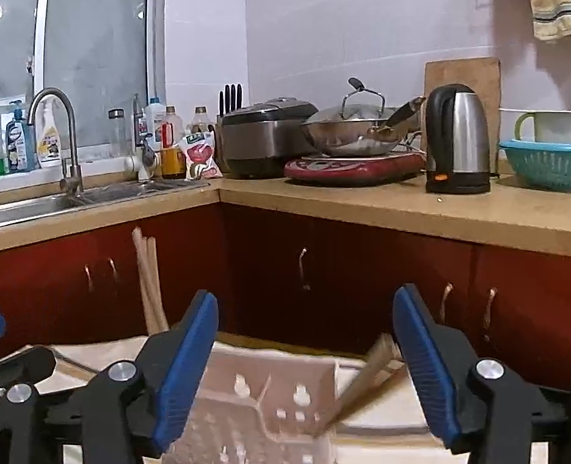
camera range gap the spot at (x=146, y=134) over the spot at (x=448, y=405) - 1272 mm
the spot at (x=395, y=51) depth from viewpoint - 1158 mm
depth at the spot at (x=499, y=370) - 76 mm
